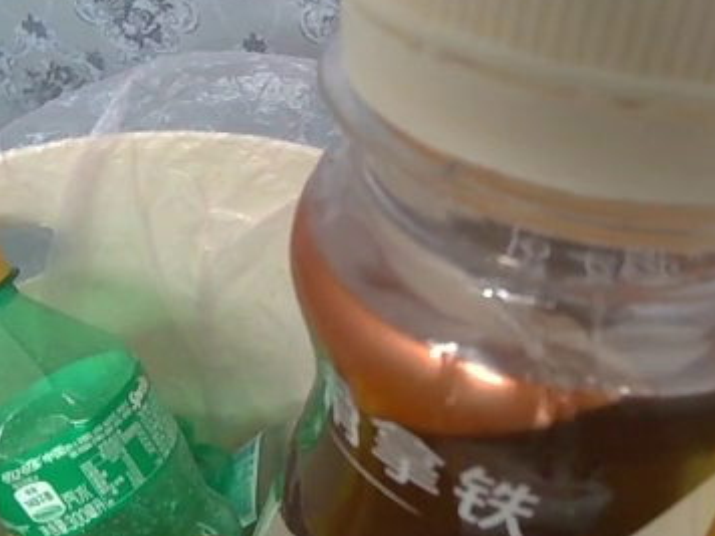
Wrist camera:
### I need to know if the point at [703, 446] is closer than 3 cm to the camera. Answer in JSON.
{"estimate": false}

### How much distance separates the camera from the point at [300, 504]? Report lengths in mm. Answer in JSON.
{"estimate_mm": 72}

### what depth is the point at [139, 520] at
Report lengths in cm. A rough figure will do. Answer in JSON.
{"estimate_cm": 26}

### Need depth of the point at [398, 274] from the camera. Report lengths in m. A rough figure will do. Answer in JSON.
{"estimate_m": 0.06}

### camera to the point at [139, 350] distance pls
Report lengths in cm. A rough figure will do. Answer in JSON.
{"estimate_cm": 32}

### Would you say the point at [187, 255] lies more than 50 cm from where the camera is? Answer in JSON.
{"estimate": false}

